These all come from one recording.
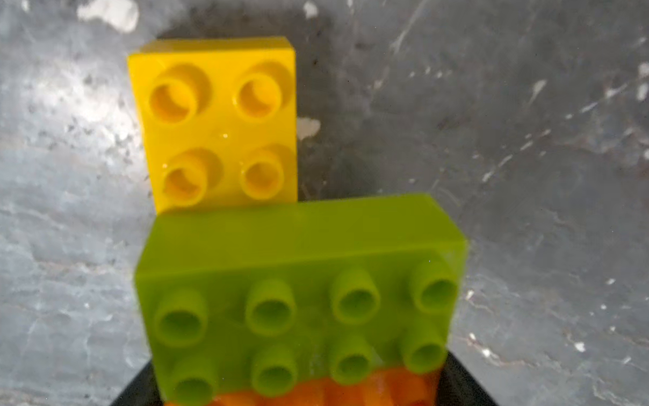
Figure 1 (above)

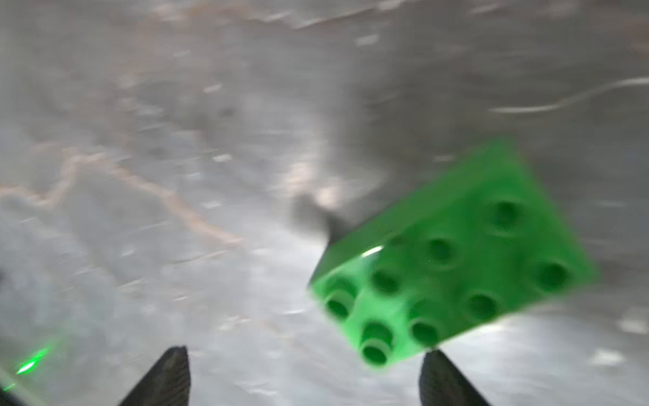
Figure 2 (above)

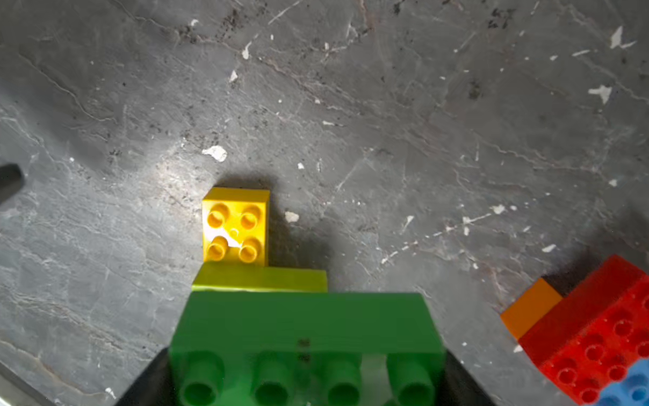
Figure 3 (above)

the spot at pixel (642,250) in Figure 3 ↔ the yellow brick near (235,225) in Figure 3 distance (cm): 22
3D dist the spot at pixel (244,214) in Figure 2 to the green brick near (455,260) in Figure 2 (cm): 7
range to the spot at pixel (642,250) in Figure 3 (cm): 21
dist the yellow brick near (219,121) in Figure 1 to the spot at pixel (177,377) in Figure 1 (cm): 5
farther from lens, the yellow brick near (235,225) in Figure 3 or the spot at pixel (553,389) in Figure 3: spot at pixel (553,389) in Figure 3
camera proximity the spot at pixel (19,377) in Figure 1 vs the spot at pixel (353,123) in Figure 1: spot at pixel (353,123) in Figure 1
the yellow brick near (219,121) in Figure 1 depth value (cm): 7
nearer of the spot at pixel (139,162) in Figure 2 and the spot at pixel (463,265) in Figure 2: spot at pixel (463,265) in Figure 2
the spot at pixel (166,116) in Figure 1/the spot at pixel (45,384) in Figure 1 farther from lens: spot at pixel (45,384) in Figure 1
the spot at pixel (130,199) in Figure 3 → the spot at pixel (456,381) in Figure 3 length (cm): 18
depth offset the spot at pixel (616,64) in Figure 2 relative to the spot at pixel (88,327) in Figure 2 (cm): -11
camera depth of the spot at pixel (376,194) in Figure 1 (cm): 11
